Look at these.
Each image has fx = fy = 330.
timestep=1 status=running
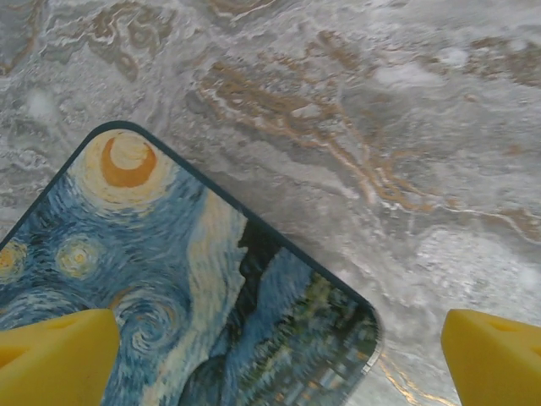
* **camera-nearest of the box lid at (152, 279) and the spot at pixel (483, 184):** the box lid at (152, 279)
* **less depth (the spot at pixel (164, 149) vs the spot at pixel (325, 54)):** the spot at pixel (164, 149)
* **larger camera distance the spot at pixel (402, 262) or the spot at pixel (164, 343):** the spot at pixel (402, 262)
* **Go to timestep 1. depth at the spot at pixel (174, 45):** 197 mm
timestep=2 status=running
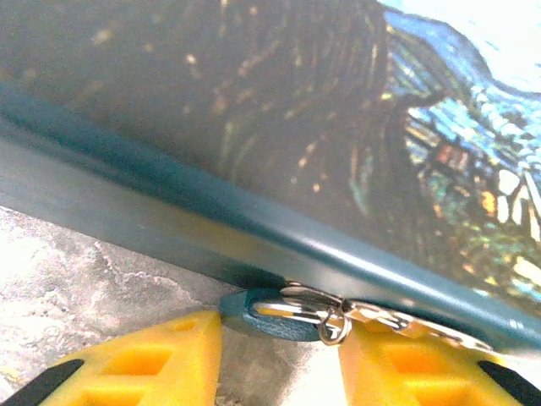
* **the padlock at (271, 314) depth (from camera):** 75 mm
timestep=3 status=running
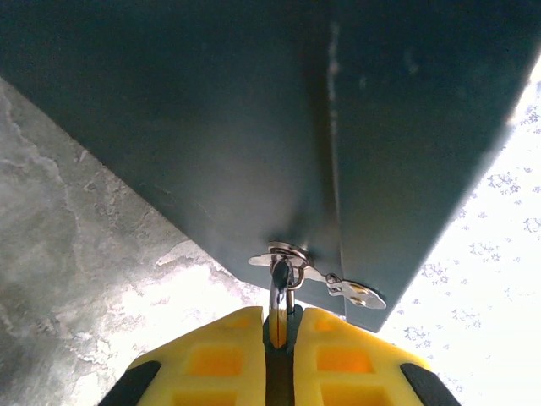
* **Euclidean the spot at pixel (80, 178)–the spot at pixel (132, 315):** 53 mm
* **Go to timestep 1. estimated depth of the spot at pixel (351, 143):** 193 mm
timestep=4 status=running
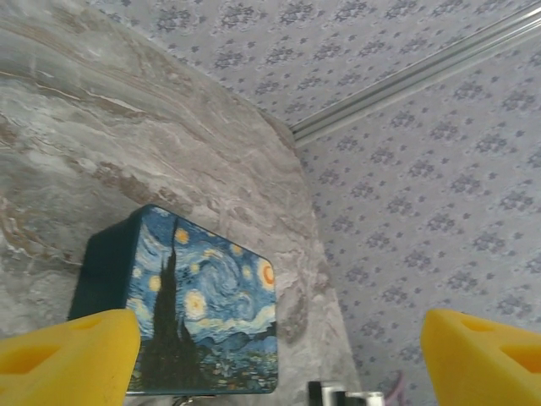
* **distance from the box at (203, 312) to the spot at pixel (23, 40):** 281 mm
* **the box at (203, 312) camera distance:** 264 mm
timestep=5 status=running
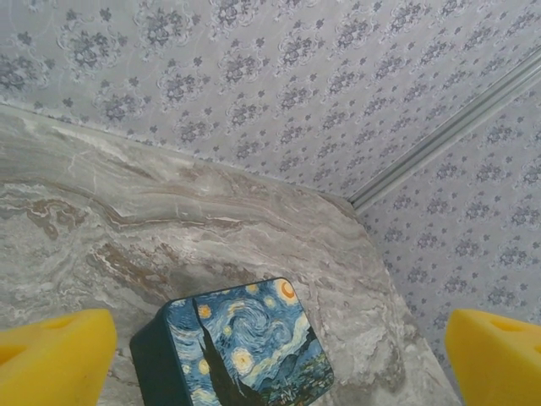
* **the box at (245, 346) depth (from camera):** 310 mm
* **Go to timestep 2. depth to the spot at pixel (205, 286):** 98 mm
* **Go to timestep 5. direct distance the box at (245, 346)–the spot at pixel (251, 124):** 365 mm
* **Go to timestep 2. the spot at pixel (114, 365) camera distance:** 65 mm
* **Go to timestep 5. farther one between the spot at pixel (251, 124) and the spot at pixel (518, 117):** the spot at pixel (518, 117)
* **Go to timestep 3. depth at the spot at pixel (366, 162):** 61 mm
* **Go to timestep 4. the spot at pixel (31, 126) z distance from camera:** 270 mm
